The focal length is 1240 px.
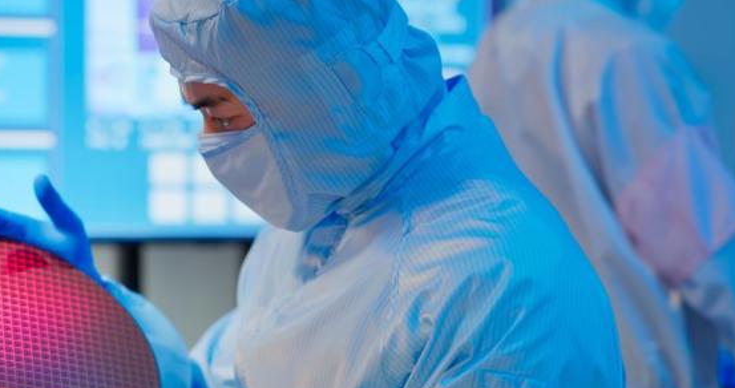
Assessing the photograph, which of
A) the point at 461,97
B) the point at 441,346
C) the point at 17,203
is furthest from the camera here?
the point at 17,203

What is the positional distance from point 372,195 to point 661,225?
0.79 metres

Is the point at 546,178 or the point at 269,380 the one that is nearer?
the point at 269,380

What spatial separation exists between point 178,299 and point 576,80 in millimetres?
1139

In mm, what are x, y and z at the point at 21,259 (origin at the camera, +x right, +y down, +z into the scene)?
(-350, 67, 1254)

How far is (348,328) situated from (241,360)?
0.64 feet

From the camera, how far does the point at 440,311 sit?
3.60 ft

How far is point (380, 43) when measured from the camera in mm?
1171

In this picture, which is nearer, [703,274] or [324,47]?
[324,47]

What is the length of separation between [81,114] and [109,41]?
0.15 meters

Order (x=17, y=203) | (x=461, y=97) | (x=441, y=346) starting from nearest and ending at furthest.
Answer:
(x=441, y=346) → (x=461, y=97) → (x=17, y=203)

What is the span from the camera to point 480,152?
1.25 metres

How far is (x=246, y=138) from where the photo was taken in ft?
4.01

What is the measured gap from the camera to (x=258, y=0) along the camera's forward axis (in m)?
1.11

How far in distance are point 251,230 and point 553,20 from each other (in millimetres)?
845

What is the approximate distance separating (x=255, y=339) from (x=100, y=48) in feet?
4.22

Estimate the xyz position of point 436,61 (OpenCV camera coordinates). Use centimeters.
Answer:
(7, -13, 126)

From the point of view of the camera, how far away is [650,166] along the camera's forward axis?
190 centimetres

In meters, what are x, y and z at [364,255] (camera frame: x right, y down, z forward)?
(0.00, 0.06, 1.23)

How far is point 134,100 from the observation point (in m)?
2.47

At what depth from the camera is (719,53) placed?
3117mm

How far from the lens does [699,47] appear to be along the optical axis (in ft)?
10.2

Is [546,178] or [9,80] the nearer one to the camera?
[546,178]
